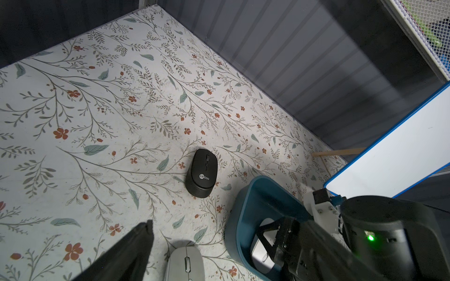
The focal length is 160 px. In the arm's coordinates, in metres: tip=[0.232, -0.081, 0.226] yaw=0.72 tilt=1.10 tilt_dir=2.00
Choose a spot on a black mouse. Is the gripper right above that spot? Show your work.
Black mouse: at (202, 172)
Spot straight below the gripper: (158, 239)
Gap right in the image ~ 0.056 m
Gap up in the image ~ 0.106 m
Image right, in the arm's axes = (cos(yaw), sin(yaw)) = (cos(0.72), sin(0.72)) = (0.752, 0.659)
Image up, in the arm's axes = (-sin(yaw), cos(yaw)) = (-0.659, 0.752)
Move = gap right * image right + gap up * image up = 0.056 * (0.752, 0.659) + 0.106 * (-0.659, 0.752) = (-0.028, 0.117) m
New position = tip + move = (0.232, -0.081) + (-0.028, 0.117) = (0.204, 0.036) m
Length of the move = sqrt((-0.028)**2 + 0.117**2) = 0.120 m
Lined up (within 0.02 m)? 0.120 >= 0.02, so no
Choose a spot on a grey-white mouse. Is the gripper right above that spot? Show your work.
Grey-white mouse: at (185, 264)
Spot straight below the gripper: (158, 239)
Gap right in the image ~ 0.040 m
Gap up in the image ~ -0.031 m
Image right, in the arm's axes = (cos(yaw), sin(yaw)) = (cos(0.72), sin(0.72)) = (0.752, 0.659)
Image up, in the arm's axes = (-sin(yaw), cos(yaw)) = (-0.659, 0.752)
Move = gap right * image right + gap up * image up = 0.040 * (0.752, 0.659) + (-0.031) * (-0.659, 0.752) = (0.051, 0.003) m
New position = tip + move = (0.232, -0.081) + (0.051, 0.003) = (0.283, -0.078) m
Length of the move = sqrt(0.051**2 + 0.003**2) = 0.051 m
Lined up (within 0.02 m)? 0.051 >= 0.02, so no
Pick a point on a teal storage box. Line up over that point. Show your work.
Teal storage box: at (263, 201)
Spot straight below the gripper: (158, 239)
Gap right in the image ~ 0.230 m
Gap up in the image ~ 0.077 m
Image right, in the arm's axes = (cos(yaw), sin(yaw)) = (cos(0.72), sin(0.72)) = (0.752, 0.659)
Image up, in the arm's axes = (-sin(yaw), cos(yaw)) = (-0.659, 0.752)
Move = gap right * image right + gap up * image up = 0.230 * (0.752, 0.659) + 0.077 * (-0.659, 0.752) = (0.122, 0.209) m
New position = tip + move = (0.232, -0.081) + (0.122, 0.209) = (0.354, 0.128) m
Length of the move = sqrt(0.122**2 + 0.209**2) = 0.242 m
Lined up already (within 0.02 m)? 0.242 >= 0.02, so no
